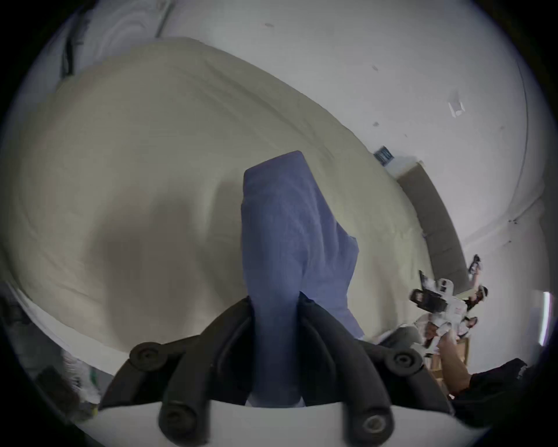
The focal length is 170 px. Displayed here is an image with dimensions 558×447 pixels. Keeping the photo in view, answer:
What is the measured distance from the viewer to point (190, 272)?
0.146 meters

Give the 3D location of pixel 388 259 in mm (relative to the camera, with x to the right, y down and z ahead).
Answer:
(341, 109, 435)

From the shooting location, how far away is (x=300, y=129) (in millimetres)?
425

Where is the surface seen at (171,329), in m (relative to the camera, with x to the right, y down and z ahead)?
(-0.101, 0.099, 0.112)

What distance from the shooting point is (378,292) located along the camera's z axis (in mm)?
333

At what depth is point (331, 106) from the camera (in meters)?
0.885

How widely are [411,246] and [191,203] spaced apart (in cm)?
94.8

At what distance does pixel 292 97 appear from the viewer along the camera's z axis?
0.584 meters

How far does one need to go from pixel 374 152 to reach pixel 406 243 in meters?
0.899

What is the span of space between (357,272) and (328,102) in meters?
1.067

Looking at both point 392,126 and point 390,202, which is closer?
point 390,202

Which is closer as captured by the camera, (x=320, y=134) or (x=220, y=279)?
(x=220, y=279)

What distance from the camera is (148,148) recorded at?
0.160 m

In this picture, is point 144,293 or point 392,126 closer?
point 144,293

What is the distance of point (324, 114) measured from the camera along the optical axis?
2.471 feet

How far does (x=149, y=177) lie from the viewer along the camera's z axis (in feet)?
0.494

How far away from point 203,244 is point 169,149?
5.60 inches

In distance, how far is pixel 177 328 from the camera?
0.117 m

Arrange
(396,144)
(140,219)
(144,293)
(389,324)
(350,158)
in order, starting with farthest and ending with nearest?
(396,144)
(350,158)
(389,324)
(140,219)
(144,293)

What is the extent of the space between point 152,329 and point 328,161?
19.48 inches

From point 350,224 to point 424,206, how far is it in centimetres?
117.9

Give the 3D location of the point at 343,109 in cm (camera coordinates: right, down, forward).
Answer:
(43.4, -77.9, 88.9)

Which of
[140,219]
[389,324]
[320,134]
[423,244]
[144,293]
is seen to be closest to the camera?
[144,293]
